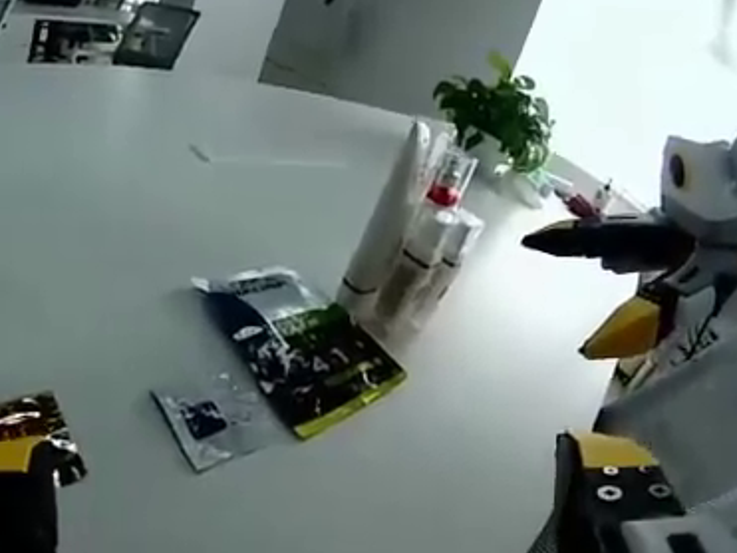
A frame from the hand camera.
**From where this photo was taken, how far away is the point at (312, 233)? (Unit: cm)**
about 47.8 cm

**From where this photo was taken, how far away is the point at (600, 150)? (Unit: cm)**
about 224.0 cm

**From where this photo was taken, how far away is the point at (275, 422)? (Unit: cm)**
about 25.2 cm

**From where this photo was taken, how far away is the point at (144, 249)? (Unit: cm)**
about 32.9 cm

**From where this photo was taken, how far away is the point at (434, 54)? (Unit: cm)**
about 266.4 cm

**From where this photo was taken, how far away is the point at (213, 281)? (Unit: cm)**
about 33.3 cm

